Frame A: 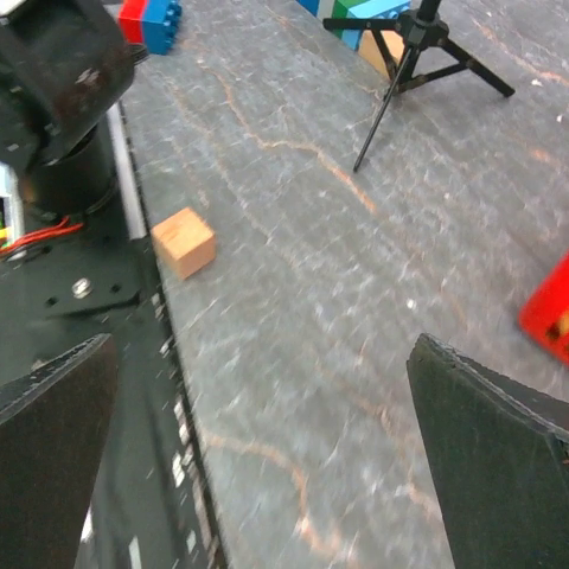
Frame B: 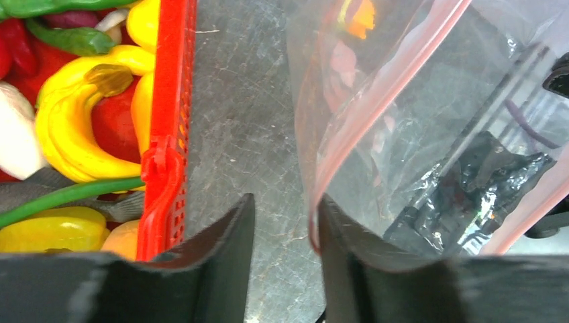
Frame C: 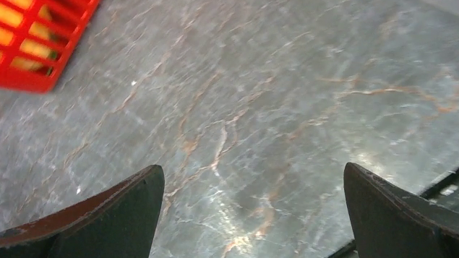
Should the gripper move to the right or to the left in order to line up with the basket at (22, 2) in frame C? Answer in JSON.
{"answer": "left"}
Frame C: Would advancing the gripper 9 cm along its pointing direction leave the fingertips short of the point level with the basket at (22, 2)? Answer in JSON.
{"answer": true}
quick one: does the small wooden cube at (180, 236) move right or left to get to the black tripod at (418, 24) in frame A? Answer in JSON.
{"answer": "right"}
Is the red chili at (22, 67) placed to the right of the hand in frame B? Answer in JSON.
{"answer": false}
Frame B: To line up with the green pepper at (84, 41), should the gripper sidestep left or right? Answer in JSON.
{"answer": "left"}
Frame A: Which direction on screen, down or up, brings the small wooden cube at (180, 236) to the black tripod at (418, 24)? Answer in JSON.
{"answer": "up"}
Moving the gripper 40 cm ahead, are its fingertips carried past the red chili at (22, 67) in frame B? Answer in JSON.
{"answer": true}
